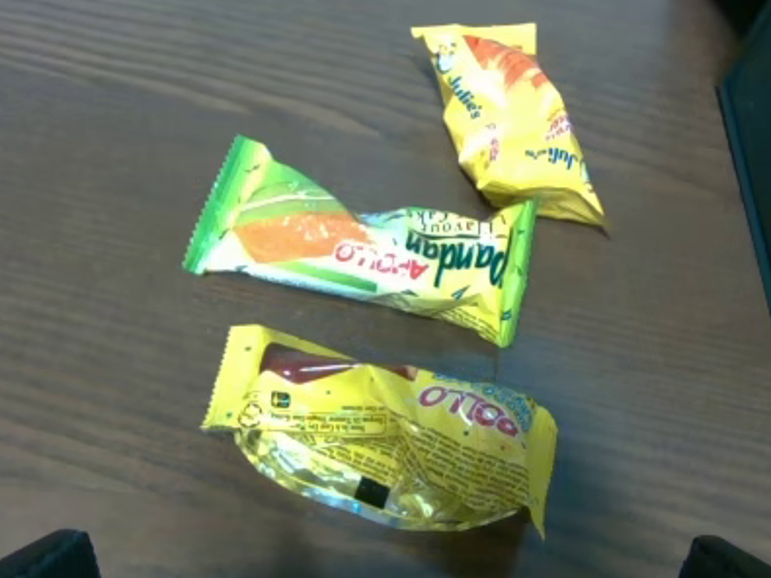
**Reading the picture as a north-up map, is the green-and-orange packet at [428, 262] further south than the crinkled yellow snack packet at [414, 448]?**
no

**If the photo is cropped starting at the upper edge, would the green-and-orange packet at [428, 262] be removed before the crinkled yellow snack packet at [414, 448]?**
yes

